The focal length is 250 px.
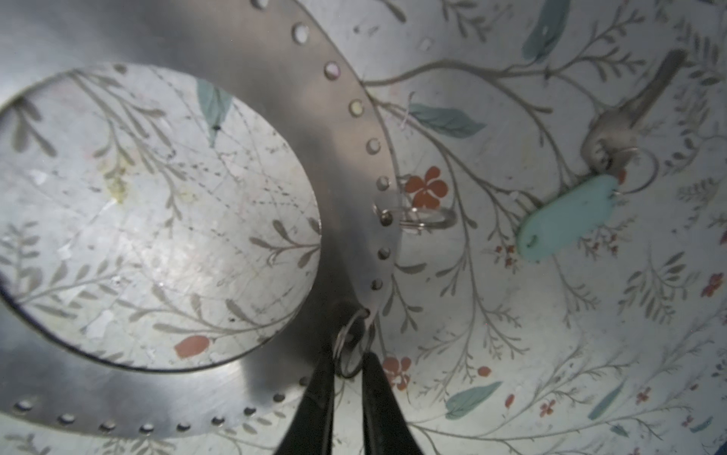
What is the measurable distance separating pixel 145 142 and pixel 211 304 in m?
0.048

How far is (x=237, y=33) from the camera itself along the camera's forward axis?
0.214ft

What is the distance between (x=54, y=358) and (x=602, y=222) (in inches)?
8.33

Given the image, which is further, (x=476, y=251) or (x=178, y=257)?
(x=476, y=251)

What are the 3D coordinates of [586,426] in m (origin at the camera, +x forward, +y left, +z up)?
(0.165, -0.153, -0.124)

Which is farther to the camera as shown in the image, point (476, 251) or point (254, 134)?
point (476, 251)

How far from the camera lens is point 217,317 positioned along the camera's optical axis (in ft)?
0.279

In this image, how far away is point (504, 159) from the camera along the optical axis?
0.095 m

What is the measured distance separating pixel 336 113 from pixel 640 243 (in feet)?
0.534

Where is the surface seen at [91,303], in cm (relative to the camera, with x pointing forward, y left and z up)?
(7.5, 7.5, -2.3)

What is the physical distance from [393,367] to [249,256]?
7.5cm

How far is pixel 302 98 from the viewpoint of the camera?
0.240ft

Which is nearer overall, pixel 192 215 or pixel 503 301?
pixel 192 215

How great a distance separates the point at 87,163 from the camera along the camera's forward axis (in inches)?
2.57

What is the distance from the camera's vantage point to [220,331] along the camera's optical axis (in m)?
0.086

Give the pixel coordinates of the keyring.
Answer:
(440, 219)

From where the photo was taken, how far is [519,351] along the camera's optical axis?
0.419 feet

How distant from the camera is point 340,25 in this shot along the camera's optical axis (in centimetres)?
7.0
